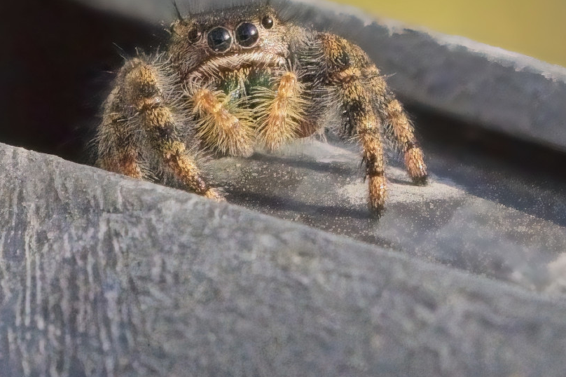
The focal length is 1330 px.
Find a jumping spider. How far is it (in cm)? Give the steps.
Position in the image: (248, 101)
Opposite edges: (105, 101), (396, 101)
Size in pixels = 396 − 105 = 291 px
Actual size ≈ 1.3 cm
Distance from the camera = focal length × actual size / size in pixels = 1330 × 1.3 / 291 = 5.9 cm
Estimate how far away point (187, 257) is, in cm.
4.4
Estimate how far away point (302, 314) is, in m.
0.042
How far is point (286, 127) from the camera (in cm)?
6.0
